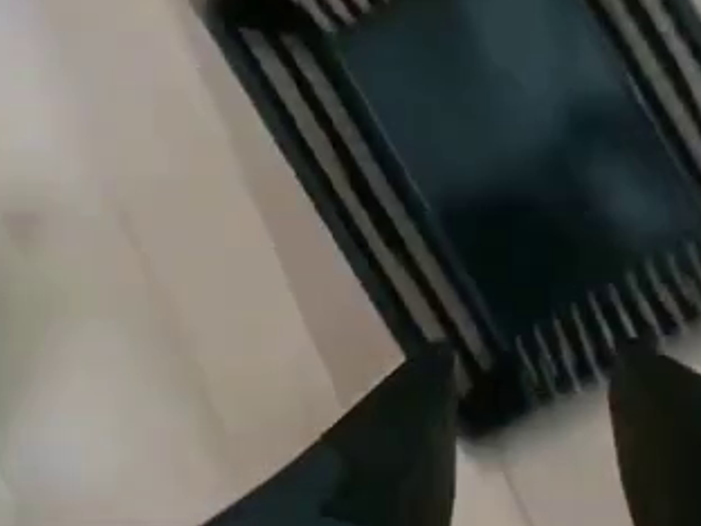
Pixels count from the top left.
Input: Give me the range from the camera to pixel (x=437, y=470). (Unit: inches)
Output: 3 inches
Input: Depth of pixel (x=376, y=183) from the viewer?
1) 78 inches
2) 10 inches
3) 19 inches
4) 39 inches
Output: 2)
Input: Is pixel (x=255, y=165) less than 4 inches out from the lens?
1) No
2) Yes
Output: 1)
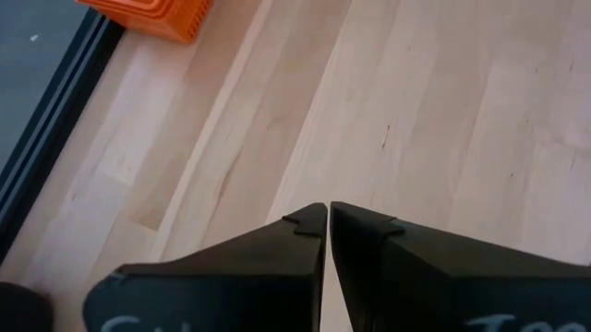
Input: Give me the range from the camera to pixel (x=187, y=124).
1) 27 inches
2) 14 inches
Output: 2)
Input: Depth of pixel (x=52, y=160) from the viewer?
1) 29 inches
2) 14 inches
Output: 2)
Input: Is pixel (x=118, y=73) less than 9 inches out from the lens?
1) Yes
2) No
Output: 2)
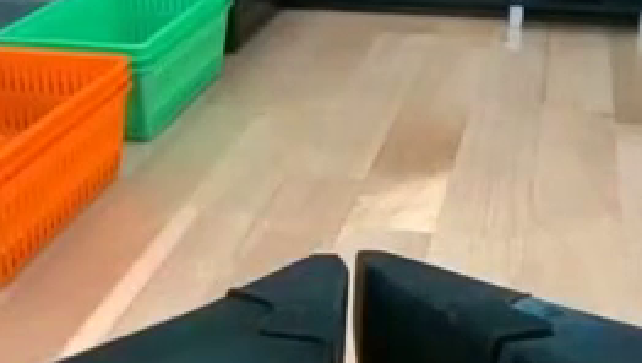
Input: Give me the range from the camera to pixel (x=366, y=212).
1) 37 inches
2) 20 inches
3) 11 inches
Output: 2)
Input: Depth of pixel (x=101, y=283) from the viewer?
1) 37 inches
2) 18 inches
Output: 2)
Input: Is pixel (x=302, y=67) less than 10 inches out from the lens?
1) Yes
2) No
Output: 2)
